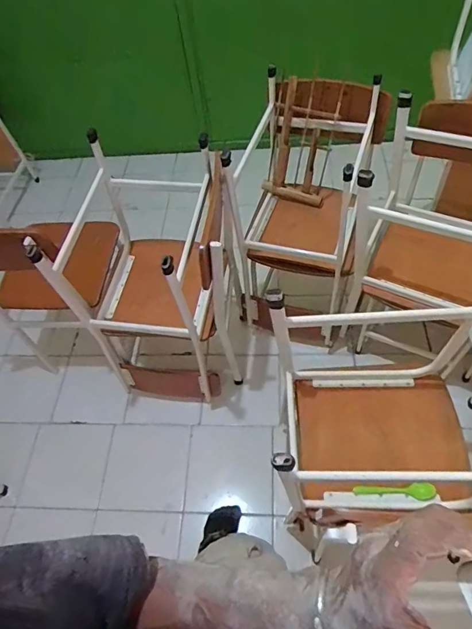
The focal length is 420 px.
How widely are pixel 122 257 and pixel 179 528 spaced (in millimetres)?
964

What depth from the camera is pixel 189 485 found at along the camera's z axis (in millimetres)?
1506

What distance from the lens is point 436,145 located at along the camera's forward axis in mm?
1317

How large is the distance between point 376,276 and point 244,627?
1.14 m

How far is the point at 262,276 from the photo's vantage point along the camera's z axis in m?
1.76

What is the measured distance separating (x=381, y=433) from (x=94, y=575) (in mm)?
806

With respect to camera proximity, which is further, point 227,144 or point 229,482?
point 227,144

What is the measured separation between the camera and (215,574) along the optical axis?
38.0cm

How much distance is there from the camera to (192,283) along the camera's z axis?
1315 millimetres

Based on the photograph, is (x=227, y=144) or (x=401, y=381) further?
(x=227, y=144)

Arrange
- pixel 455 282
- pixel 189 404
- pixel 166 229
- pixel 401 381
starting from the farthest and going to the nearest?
pixel 166 229
pixel 189 404
pixel 455 282
pixel 401 381

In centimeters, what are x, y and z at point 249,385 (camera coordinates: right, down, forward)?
(5.4, 28.4, 165.9)

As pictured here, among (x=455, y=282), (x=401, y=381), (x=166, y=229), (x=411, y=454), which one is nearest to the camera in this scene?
(x=411, y=454)

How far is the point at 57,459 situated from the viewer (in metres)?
1.65

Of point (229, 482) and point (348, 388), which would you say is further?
point (229, 482)

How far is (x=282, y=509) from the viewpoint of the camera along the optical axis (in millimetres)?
1418

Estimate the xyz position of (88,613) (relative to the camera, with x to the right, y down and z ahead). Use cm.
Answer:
(-11.7, 23.7, 33.2)

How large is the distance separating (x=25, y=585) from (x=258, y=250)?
121.1 cm

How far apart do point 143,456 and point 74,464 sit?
0.28 m

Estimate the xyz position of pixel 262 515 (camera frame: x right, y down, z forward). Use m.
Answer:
(0.088, 0.681, 1.415)

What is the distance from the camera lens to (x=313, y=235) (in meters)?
1.59

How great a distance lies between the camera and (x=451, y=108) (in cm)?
120.5

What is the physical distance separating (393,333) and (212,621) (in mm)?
1475
